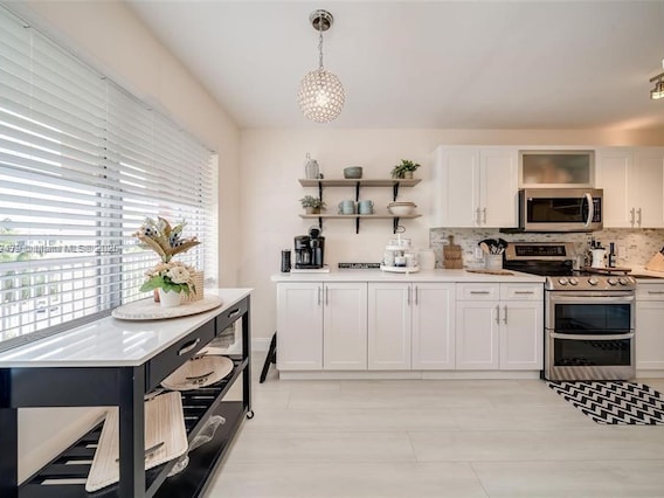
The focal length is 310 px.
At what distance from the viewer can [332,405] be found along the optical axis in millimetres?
2364

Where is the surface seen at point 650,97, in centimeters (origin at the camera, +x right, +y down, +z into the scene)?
(271, -129, 254)

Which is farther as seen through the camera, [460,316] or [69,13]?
[460,316]

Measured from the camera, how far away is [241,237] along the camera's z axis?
3503 millimetres

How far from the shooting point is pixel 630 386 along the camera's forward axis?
2611 mm

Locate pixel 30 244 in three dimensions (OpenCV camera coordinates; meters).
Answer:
(-1.20, -0.02, 1.26)

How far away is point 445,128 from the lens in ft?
11.1

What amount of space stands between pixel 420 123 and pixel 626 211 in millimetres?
2283

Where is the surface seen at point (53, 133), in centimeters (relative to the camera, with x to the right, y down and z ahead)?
(-117, -48, 132)

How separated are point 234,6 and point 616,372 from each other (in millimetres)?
4051

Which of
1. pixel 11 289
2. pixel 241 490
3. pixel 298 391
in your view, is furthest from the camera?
pixel 298 391

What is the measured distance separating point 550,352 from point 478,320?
0.69 m

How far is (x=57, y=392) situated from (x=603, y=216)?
4216 mm

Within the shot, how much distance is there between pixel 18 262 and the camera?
119cm

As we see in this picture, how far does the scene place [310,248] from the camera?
122 inches

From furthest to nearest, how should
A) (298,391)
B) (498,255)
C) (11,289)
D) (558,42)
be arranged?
(498,255)
(298,391)
(558,42)
(11,289)

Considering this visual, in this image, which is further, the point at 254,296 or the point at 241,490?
the point at 254,296

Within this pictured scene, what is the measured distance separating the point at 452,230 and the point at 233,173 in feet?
8.21

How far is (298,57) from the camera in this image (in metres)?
2.09

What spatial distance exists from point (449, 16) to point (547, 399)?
2817 millimetres

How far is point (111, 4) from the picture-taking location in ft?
5.13

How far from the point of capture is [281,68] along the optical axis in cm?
222

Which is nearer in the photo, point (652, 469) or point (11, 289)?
point (11, 289)
